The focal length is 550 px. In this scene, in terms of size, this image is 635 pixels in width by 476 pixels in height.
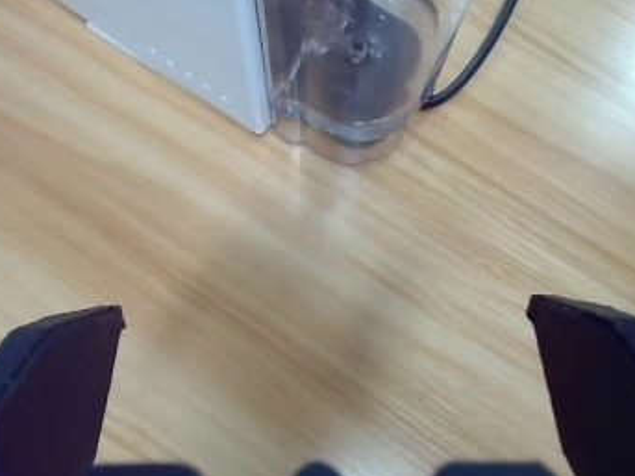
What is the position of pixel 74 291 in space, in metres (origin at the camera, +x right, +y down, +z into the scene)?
(-0.132, 0.029, 0.298)

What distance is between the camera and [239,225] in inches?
12.32

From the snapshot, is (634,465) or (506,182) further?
(506,182)

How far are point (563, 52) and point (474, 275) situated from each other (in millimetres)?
150

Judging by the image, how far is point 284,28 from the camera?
24.3cm

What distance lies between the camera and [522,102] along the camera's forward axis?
1.121ft

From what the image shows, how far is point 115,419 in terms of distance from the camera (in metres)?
0.275

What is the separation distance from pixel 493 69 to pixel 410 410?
0.208 metres

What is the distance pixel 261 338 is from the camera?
0.292 meters

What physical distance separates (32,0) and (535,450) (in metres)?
0.390

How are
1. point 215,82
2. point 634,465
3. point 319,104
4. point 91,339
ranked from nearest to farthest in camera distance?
point 634,465
point 91,339
point 319,104
point 215,82

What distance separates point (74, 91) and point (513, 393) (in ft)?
0.988

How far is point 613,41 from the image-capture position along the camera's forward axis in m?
0.356

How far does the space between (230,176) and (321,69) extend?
0.304 feet

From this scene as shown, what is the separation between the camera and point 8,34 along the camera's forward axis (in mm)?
349

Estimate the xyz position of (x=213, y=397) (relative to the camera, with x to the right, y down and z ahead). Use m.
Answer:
(-0.055, 0.083, 0.280)

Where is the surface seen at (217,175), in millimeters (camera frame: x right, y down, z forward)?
(-57, -35, 323)

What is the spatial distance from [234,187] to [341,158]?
6.3cm

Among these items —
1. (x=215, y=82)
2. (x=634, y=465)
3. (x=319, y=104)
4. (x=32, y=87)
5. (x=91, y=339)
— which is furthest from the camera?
(x=32, y=87)

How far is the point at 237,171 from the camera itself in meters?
0.324

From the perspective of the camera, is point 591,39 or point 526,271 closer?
point 526,271

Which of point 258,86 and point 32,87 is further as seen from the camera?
point 32,87

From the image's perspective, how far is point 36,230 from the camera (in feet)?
1.013
